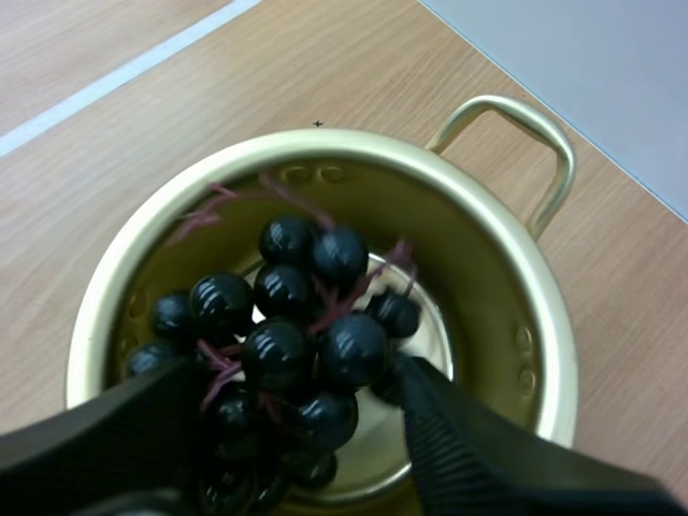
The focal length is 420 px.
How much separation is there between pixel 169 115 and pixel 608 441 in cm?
29.1

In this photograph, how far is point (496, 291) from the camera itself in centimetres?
15.8

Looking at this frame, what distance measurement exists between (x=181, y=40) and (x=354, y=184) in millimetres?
180

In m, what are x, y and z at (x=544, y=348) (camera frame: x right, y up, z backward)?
(0.065, -0.028, -0.136)

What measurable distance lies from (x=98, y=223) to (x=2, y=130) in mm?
86

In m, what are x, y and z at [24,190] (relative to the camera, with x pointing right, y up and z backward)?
(-0.176, 0.039, -0.226)

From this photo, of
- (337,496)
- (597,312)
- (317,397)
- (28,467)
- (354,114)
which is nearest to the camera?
(28,467)

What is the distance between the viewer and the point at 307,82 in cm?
25.5

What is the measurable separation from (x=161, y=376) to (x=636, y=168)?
273mm

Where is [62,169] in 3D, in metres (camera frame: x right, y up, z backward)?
(-0.159, 0.052, -0.231)

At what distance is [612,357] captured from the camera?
20.9cm

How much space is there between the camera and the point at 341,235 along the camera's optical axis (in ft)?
0.42

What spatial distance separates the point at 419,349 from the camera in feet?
0.65

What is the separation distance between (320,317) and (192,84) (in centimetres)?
19.6

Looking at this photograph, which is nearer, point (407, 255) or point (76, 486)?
point (76, 486)

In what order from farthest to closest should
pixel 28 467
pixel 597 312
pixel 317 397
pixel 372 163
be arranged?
pixel 597 312 > pixel 372 163 > pixel 317 397 > pixel 28 467

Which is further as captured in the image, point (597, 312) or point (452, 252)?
point (597, 312)

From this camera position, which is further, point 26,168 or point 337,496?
point 26,168

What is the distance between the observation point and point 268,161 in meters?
0.16

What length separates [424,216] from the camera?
0.556ft

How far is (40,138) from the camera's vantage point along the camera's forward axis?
0.24 m

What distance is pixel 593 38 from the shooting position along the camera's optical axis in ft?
0.90
